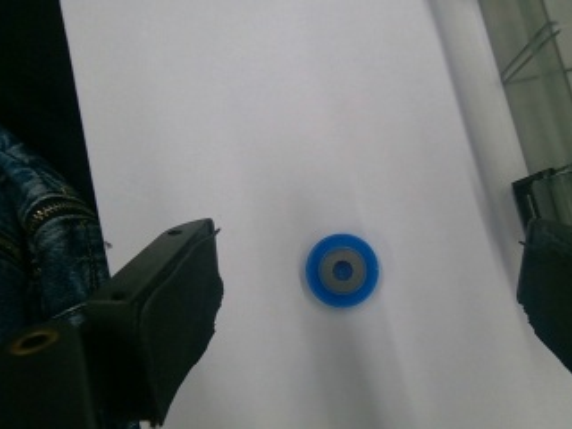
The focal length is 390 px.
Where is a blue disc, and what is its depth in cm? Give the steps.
Pixel: (344, 263)
Edge pixels: (306, 270), (378, 270)
Span in pixels = 378 − 306 = 72 px
Actual span ≈ 2.9 cm
Distance from the camera = focal length × actual span ÷ span in pixels = 390 × 2.9 ÷ 72 = 15.7 cm
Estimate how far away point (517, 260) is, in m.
0.17
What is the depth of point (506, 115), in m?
0.17
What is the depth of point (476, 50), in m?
0.17
